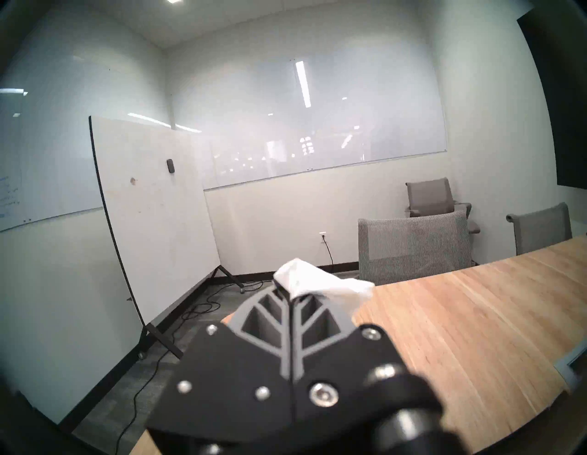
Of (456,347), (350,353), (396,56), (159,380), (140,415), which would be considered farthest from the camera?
(396,56)

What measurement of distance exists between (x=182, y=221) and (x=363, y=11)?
292.7 centimetres

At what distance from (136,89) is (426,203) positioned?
3.12 meters

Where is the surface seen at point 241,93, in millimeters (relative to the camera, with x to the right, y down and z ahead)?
(-565, -1477, 2362)

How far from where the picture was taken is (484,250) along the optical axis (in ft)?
5.88

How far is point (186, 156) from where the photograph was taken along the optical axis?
2.20m

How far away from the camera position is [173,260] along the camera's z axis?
1.87 m

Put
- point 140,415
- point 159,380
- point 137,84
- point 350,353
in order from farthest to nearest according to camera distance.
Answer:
point 137,84
point 159,380
point 140,415
point 350,353

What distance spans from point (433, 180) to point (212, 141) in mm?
2447

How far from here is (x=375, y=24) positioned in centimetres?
202.5

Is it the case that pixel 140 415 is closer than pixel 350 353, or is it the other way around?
pixel 350 353

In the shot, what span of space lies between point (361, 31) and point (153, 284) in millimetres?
3132

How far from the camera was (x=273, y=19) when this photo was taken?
84.67 inches

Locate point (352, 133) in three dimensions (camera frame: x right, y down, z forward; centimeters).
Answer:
(63.7, -97.7, 228.8)

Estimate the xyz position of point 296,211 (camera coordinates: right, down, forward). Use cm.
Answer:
(5.1, -16.8, 252.5)

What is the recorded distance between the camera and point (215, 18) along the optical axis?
6.602 feet

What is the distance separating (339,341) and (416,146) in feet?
8.70

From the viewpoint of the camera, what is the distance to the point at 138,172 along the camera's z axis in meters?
1.56

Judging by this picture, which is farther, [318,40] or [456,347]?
[318,40]

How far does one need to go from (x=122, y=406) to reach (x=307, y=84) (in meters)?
3.17

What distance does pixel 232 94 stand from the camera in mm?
2375

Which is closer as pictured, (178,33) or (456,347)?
(456,347)

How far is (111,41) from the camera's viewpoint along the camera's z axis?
1.51m
